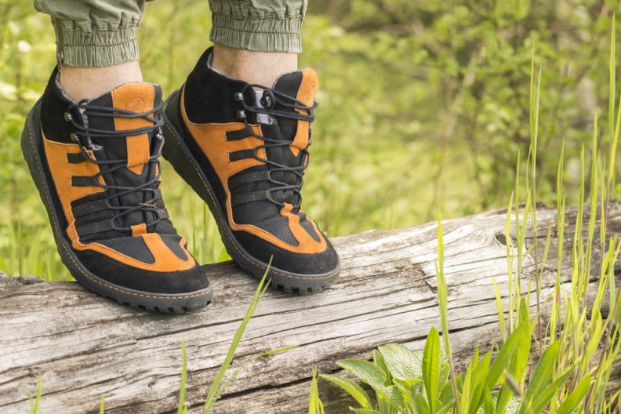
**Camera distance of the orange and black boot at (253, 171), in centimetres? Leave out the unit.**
116.9

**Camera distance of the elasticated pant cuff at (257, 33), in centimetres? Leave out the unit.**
116.3

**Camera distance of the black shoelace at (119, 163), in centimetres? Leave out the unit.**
111.0

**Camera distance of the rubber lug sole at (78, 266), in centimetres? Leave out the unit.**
110.9

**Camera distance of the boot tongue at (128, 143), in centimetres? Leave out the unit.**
110.6

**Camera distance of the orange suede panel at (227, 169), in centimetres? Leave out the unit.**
118.4

